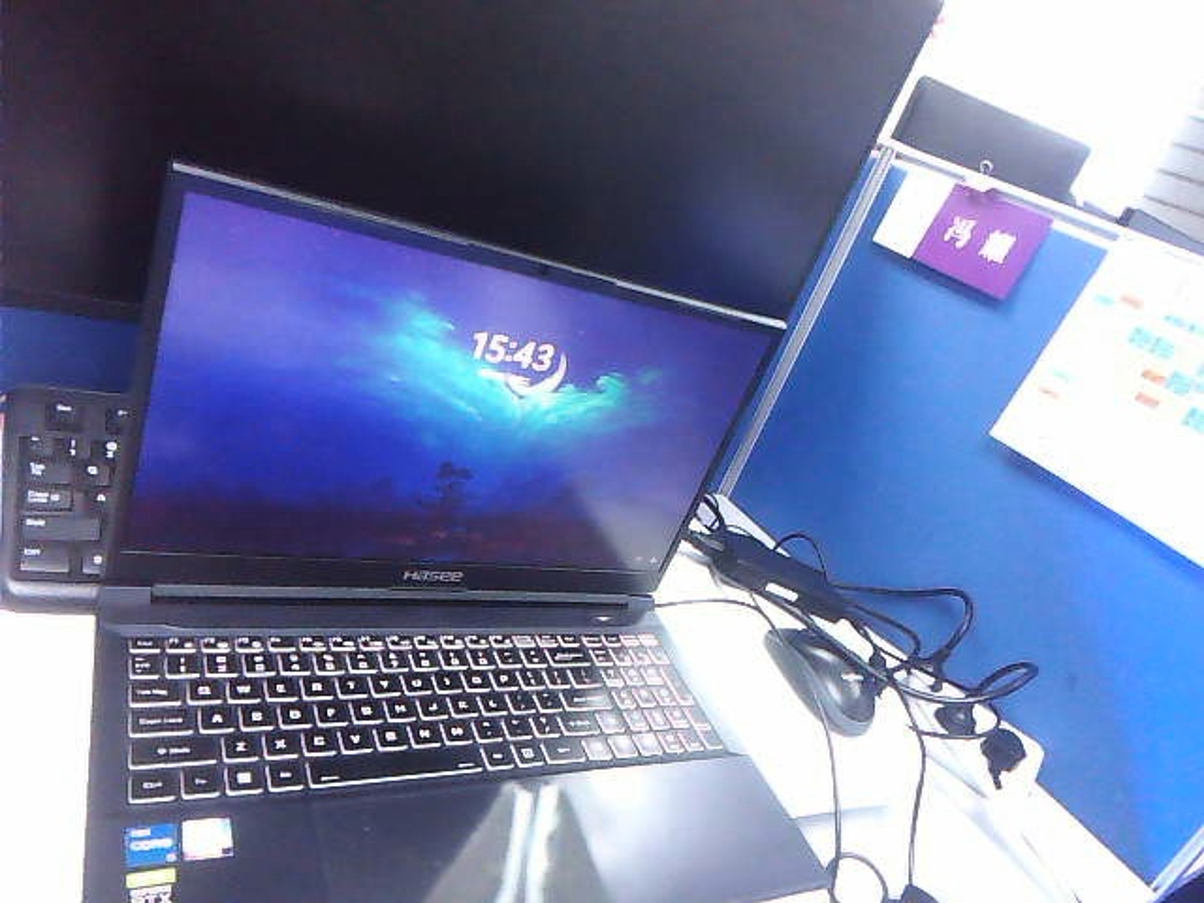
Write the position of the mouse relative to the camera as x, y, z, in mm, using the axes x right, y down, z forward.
[158, 169, 635]
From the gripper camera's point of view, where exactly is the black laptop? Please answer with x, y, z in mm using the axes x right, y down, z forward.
[-115, 3, 495]
